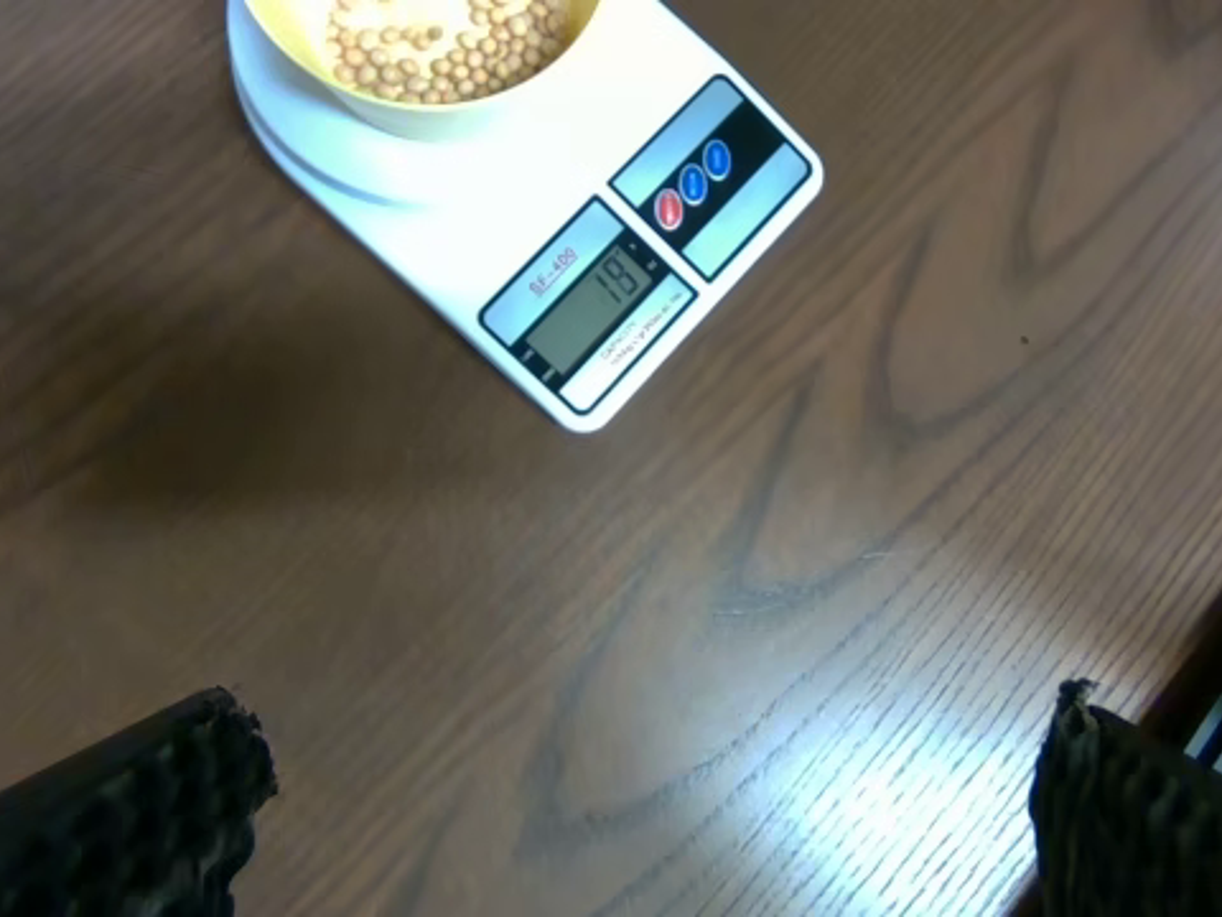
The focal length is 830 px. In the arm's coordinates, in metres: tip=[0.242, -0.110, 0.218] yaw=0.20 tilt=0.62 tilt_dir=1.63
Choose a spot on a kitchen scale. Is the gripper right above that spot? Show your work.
Kitchen scale: pixel (576, 225)
Spot straight below the gripper: (596, 641)
Error right in the picture ≈ -0.011 m
Error up in the picture ≈ 0.156 m
Picture right, in the arm's axes = (cos(yaw), sin(yaw)) = (cos(0.20), sin(0.20)) = (0.980, 0.199)
Picture up, in the arm's axes = (-sin(yaw), cos(yaw)) = (-0.199, 0.980)
Move = error right × picture right + error up × picture up = -0.011 × (0.980, 0.199) + 0.156 × (-0.199, 0.980) = (-0.042, 0.151) m
New position = tip + move = (0.242, -0.110) + (-0.042, 0.151) = (0.200, 0.041) m
Distance to move = √((-0.042)² + 0.151²) = 0.157 m
Lined up (within 0.02 m)? 0.157 ≥ 0.02, so no
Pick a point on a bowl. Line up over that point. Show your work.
Bowl: pixel (456, 123)
Spot straight below the gripper: (596, 641)
Error right in the picture ≈ -0.051 m
Error up in the picture ≈ 0.168 m
Picture right, in the arm's axes = (cos(yaw), sin(yaw)) = (cos(0.20), sin(0.20)) = (0.980, 0.199)
Picture up, in the arm's axes = (-sin(yaw), cos(yaw)) = (-0.199, 0.980)
Move = error right × picture right + error up × picture up = -0.051 × (0.980, 0.199) + 0.168 × (-0.199, 0.980) = (-0.083, 0.154) m
New position = tip + move = (0.242, -0.110) + (-0.083, 0.154) = (0.159, 0.044) m
Distance to move = √((-0.083)² + 0.154²) = 0.175 m
Lined up to begin with (within 0.02 m)? 0.175 ≥ 0.02, so no
